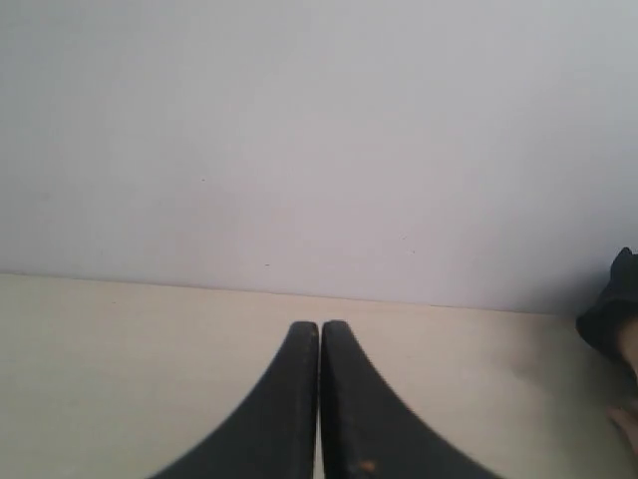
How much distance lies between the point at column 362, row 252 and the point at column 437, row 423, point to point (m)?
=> 0.276 m
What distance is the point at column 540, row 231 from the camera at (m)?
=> 0.670 m
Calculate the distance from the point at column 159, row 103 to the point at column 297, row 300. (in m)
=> 0.334 m
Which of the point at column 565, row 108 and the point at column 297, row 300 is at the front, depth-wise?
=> the point at column 565, row 108
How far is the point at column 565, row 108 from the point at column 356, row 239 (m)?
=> 0.313 m
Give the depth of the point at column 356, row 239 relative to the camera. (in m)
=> 0.699 m
